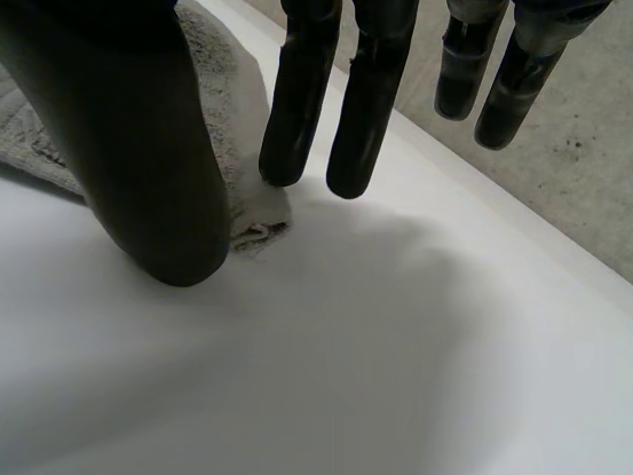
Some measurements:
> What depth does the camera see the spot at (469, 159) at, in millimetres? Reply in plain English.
Around 529 mm.
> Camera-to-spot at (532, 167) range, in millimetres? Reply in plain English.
Roughly 485 mm from the viewpoint.
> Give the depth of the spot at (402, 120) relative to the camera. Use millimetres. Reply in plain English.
Around 545 mm.
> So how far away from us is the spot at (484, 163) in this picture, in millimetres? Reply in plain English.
Roughly 519 mm from the viewpoint.
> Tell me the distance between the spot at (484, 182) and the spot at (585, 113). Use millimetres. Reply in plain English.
About 116 mm.
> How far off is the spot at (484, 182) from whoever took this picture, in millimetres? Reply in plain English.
485 mm from the camera.
